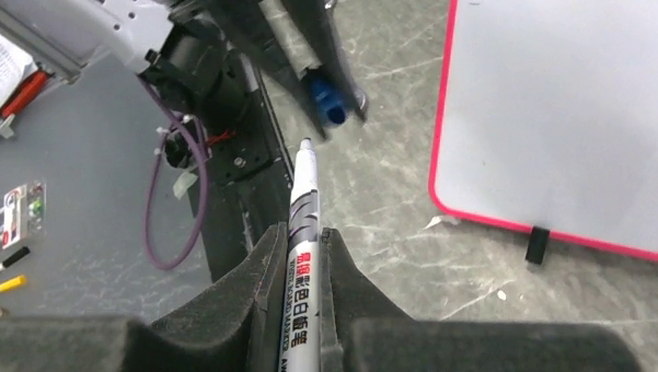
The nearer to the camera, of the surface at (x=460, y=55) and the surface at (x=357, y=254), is the surface at (x=460, y=55).
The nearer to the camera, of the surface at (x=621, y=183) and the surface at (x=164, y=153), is the surface at (x=621, y=183).
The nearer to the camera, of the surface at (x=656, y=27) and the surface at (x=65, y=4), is the surface at (x=656, y=27).
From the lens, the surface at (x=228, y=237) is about 53 centimeters away.
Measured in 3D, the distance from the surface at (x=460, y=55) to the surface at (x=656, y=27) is 14 centimeters.
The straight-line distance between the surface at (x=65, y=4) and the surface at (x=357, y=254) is 35 centimeters.
